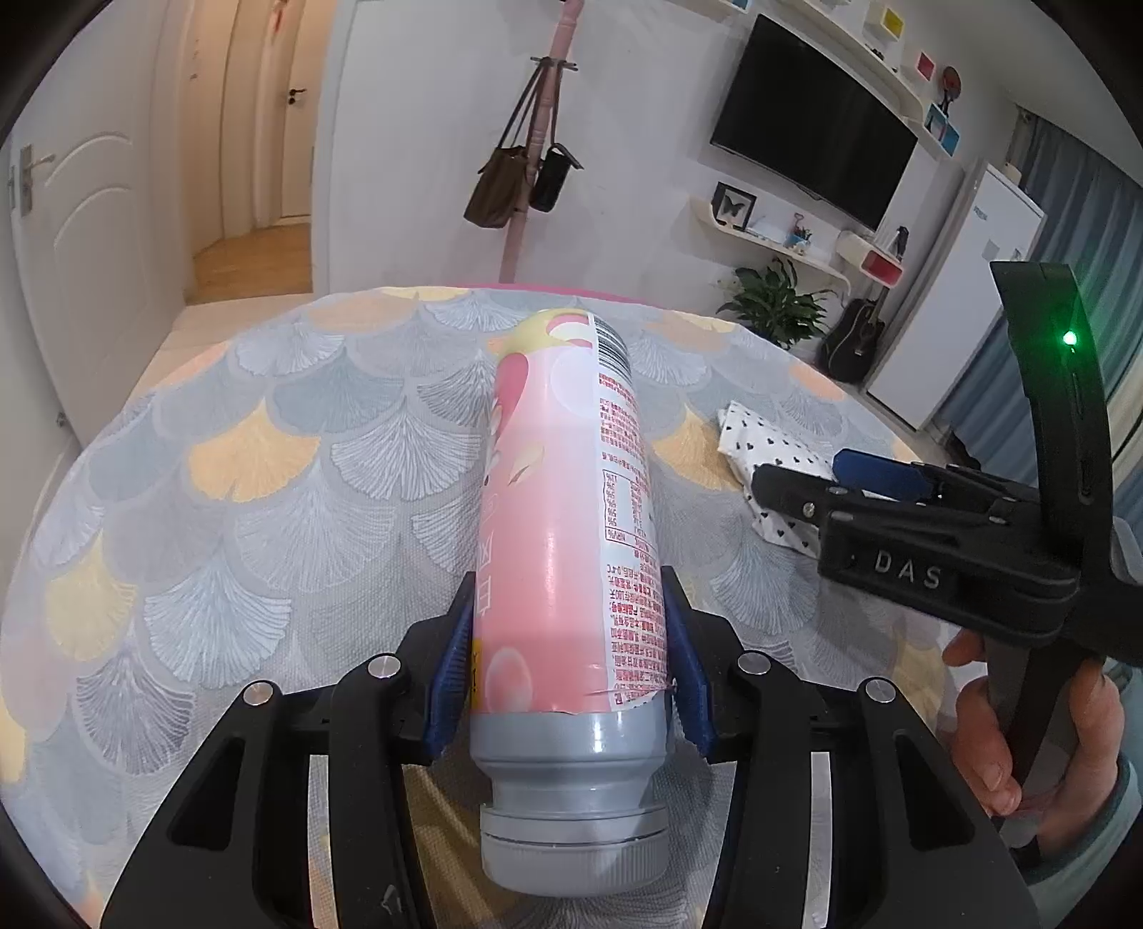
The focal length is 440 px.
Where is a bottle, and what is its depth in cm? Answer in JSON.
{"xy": [569, 633], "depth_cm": 8.5}
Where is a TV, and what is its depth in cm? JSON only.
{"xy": [795, 140], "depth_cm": 115.7}
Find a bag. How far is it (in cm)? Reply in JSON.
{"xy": [490, 208], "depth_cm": 103.0}
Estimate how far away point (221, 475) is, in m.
0.130
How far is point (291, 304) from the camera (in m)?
1.425
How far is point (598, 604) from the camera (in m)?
0.089
